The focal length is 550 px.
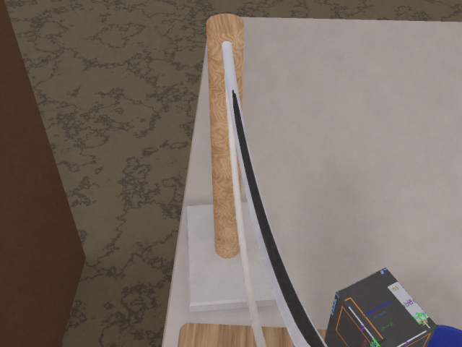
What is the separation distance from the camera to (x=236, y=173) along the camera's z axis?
1.258ft

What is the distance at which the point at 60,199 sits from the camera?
4.131 feet

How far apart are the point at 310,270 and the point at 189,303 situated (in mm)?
132

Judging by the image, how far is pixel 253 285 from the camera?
21.23 inches

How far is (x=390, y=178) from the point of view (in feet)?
2.18

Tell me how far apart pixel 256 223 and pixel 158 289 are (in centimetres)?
121.9

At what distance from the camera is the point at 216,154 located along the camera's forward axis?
46.3 centimetres

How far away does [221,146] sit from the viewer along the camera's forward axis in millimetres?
453

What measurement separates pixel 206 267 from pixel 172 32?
186.2cm

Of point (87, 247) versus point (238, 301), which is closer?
point (238, 301)

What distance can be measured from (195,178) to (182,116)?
1245 millimetres

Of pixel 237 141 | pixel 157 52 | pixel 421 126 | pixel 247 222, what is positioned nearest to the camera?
pixel 237 141

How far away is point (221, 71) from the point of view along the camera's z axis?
1.314ft

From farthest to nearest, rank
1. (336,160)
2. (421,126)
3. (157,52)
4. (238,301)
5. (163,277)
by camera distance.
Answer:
(157,52) → (163,277) → (421,126) → (336,160) → (238,301)

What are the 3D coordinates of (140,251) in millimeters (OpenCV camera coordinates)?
(-245, 212, 1487)

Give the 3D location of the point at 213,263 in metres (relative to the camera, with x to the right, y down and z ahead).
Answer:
(-0.018, 0.091, 0.558)

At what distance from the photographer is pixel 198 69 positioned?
6.852ft

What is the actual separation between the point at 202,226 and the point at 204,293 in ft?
0.27

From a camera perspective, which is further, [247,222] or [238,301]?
[247,222]

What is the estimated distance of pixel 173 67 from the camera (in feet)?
6.88

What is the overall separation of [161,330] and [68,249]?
296 mm

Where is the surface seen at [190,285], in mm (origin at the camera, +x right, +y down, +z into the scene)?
(-40, 109, 540)
